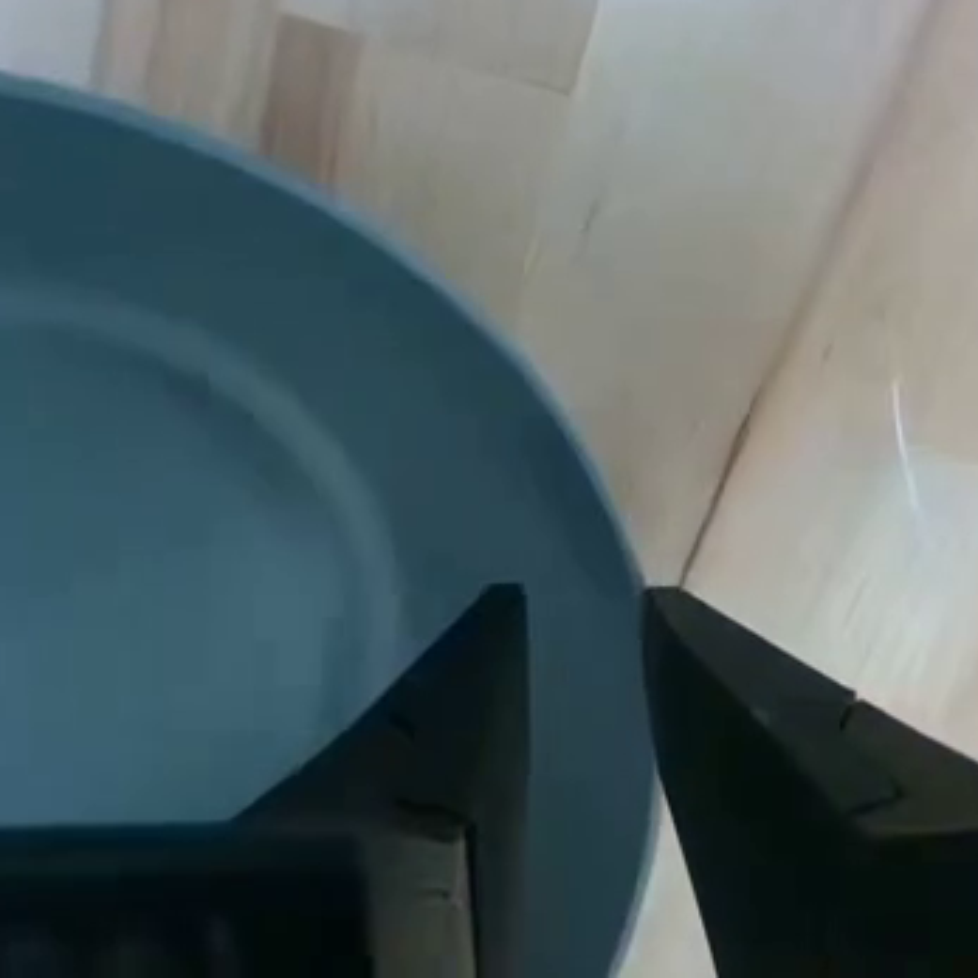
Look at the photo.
finger alignment to the dark grey bowl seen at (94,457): 0.074 meters to the left; 0.009 meters up
the dark grey bowl forward distance from tips along the tool axis: 0.033 meters
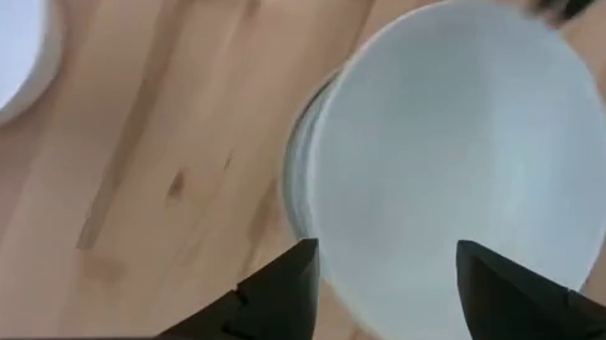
finger alignment to the white bowl seen at (6,22): 0.239 meters to the left; 0.069 meters up
the white bowl seen at (6,22) forward distance from tips along the tool axis: 0.186 meters
